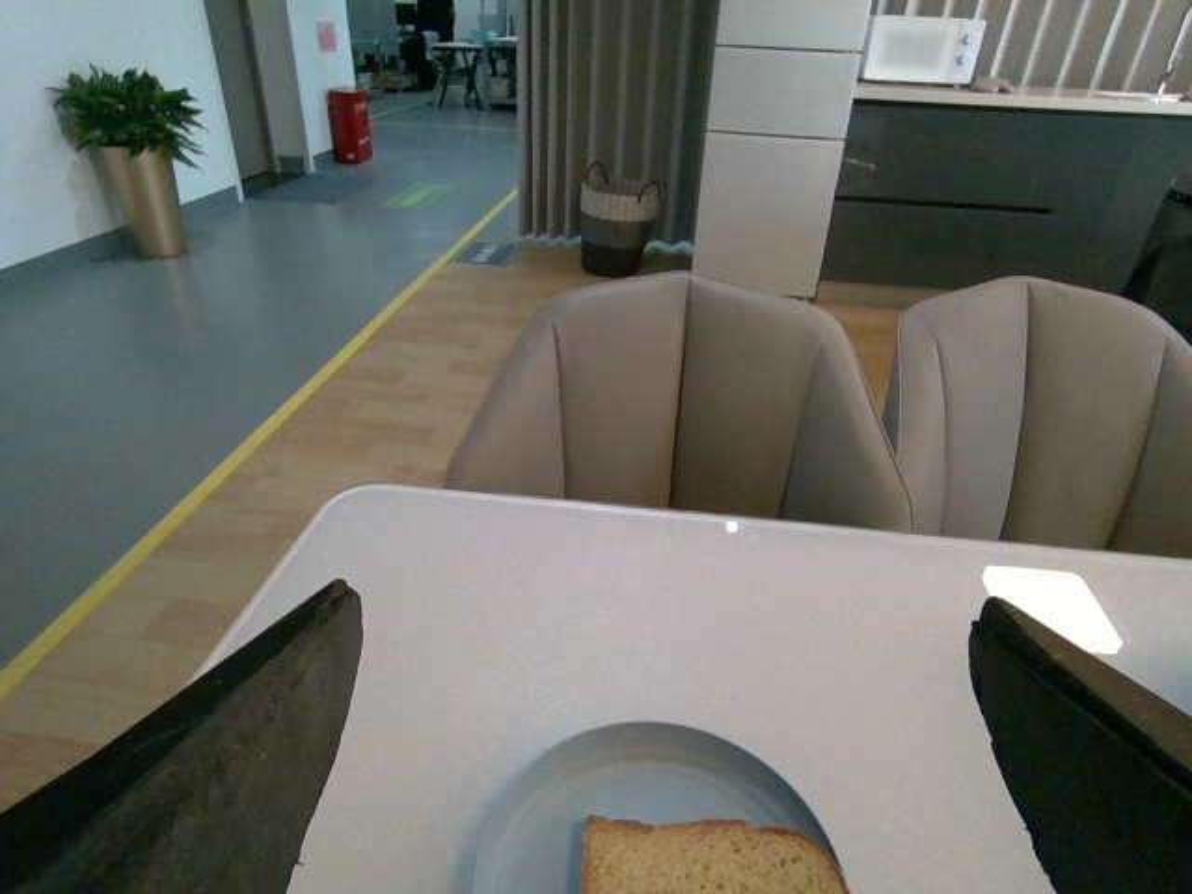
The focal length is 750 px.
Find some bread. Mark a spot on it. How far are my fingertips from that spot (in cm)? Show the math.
Where the fingertips would meet: pixel (660, 614), depth ≈ 10.2 cm
Bread: pixel (710, 861), depth ≈ 39.6 cm
Ahead = object depth - fingertip depth = 39.6 - 10.2 = 29.4 cm
Right of the fingertips ≈ 5.3 cm
Down from the fingertips ≈ 19.5 cm
Distance = √(ahead² + right² + down²) = √(29.4² + 5.3² + 19.5²) = 35.7 cm
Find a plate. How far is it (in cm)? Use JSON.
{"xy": [559, 811], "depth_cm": 44.9}
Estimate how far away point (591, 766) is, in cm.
47.5
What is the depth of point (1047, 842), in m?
0.083
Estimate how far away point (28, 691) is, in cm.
134.7
